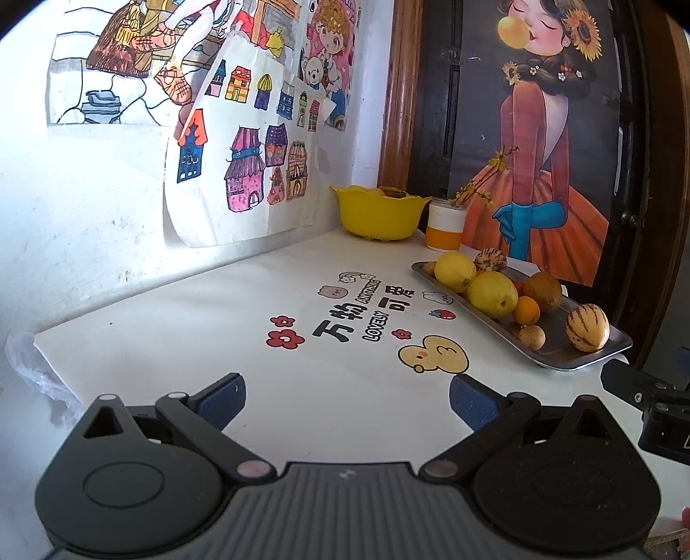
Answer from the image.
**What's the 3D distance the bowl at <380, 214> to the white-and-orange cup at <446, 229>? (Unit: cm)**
about 14.2 cm

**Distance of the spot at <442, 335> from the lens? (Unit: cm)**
about 29.7 cm

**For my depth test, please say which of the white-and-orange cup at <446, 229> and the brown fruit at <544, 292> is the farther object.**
the white-and-orange cup

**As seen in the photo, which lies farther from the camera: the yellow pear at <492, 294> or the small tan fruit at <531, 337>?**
the yellow pear

